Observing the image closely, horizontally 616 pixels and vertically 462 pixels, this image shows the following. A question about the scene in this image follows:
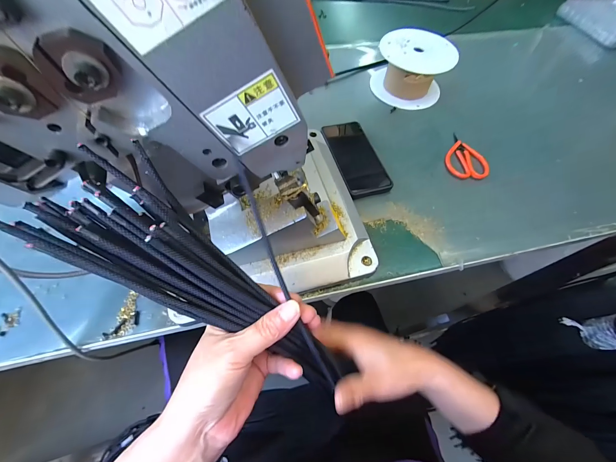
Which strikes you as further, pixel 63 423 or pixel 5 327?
pixel 63 423

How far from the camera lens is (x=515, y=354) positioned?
1.863 feet

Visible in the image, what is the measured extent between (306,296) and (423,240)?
19.5 cm

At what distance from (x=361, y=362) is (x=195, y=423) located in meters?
0.151

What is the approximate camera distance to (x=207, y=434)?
0.177 meters

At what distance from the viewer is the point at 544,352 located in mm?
500

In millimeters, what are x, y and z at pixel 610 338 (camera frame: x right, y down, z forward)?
(365, 129, 324)

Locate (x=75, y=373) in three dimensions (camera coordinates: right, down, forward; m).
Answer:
(-0.959, 0.588, 1.105)

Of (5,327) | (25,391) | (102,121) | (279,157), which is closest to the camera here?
(102,121)

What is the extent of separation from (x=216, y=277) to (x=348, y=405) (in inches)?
6.02

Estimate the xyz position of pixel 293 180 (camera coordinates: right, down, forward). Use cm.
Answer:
(-1.4, -4.8, 25.7)

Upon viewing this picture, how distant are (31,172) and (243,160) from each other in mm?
214

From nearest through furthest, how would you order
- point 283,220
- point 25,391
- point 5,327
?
point 283,220 < point 5,327 < point 25,391

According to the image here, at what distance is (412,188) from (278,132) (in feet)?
1.096

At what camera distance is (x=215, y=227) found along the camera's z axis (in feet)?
1.059

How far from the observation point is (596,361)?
1.323ft

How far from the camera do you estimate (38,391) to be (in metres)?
1.021

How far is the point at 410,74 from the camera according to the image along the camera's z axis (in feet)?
1.708

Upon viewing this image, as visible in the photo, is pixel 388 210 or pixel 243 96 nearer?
pixel 243 96

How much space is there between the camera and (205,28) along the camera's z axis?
4.79 inches

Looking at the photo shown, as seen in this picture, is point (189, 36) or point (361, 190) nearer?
point (189, 36)

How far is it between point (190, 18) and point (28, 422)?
5.003ft

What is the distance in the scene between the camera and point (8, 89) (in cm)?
12.3
